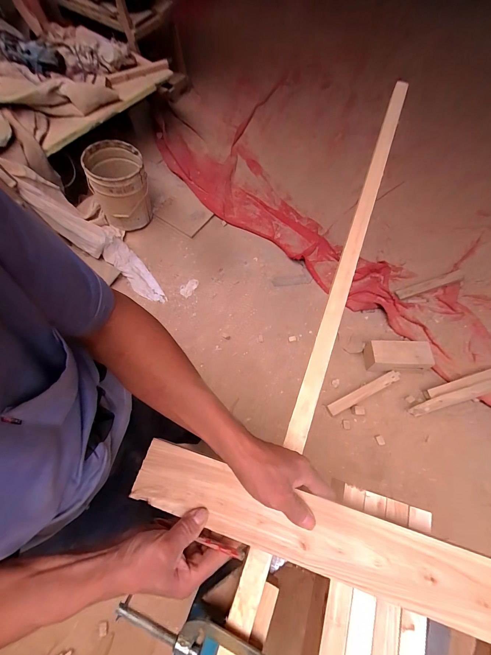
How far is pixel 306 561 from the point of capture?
0.323 meters

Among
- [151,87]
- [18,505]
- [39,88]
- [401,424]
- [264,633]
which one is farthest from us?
[151,87]

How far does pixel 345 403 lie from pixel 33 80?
7.528 ft

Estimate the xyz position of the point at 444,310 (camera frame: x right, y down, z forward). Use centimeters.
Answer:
(107.3, -9.4, 147.9)

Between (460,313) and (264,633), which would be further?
(460,313)

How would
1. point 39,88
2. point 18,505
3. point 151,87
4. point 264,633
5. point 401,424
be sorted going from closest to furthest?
1. point 18,505
2. point 264,633
3. point 401,424
4. point 39,88
5. point 151,87

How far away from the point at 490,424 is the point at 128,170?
2.203 m

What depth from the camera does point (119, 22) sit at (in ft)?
5.608

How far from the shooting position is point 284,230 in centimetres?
174.2

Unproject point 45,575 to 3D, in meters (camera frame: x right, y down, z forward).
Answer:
(-0.210, 0.261, 0.288)

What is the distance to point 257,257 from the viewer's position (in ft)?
5.605

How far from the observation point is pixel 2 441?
0.751 ft

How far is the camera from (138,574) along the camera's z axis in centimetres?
29.3

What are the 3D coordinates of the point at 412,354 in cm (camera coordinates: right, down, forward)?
(77.3, 12.7, 126.8)

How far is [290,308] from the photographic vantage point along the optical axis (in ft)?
5.072

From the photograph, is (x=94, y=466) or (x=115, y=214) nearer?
(x=94, y=466)

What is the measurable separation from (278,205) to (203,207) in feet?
1.708

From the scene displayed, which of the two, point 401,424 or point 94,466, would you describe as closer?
point 94,466

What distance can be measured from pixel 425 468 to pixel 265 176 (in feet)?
6.661

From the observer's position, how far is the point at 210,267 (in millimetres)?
1677

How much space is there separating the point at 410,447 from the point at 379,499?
1015mm

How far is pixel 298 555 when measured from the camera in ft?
1.068

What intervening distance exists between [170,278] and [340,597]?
5.081 feet
